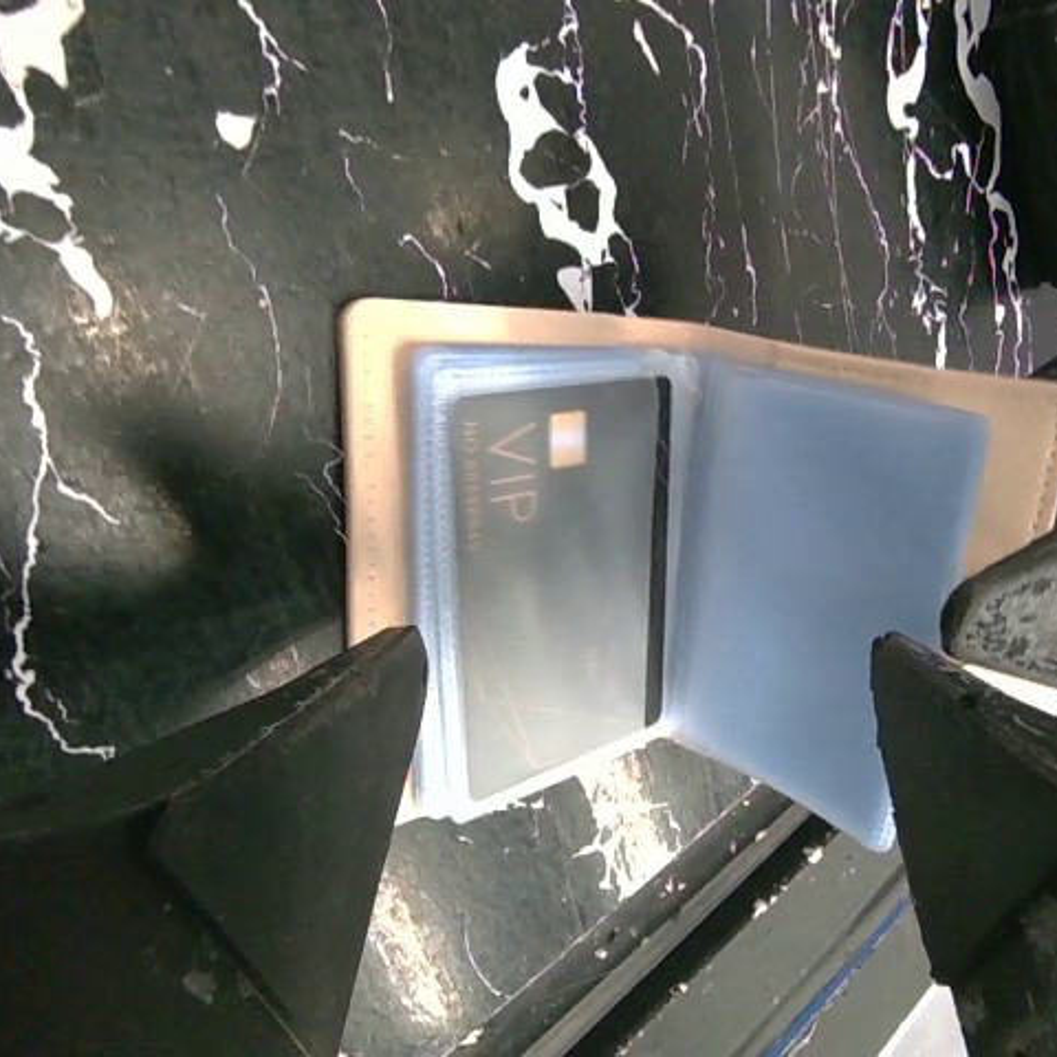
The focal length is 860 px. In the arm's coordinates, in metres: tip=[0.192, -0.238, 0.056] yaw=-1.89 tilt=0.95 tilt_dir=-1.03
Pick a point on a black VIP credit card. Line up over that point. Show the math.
Black VIP credit card: at (558, 467)
Going straight down, the gripper lands at: (509, 598)
Gap right in the image ~ 0.012 m
Gap up in the image ~ 0.026 m
Image right, in the arm's axes = (cos(yaw), sin(yaw)) = (cos(-1.89), sin(-1.89)) = (-0.314, -0.949)
Image up, in the arm's axes = (-sin(yaw), cos(yaw)) = (0.949, -0.314)
Move = gap right * image right + gap up * image up = 0.012 * (-0.314, -0.949) + 0.026 * (0.949, -0.314) = (0.021, -0.020) m
New position = tip + move = (0.192, -0.238) + (0.021, -0.020) = (0.213, -0.258) m
Distance to move = sqrt(0.021**2 + (-0.020)**2) = 0.029 m
Already lined up (within 0.02 m)? 0.029 >= 0.02, so no
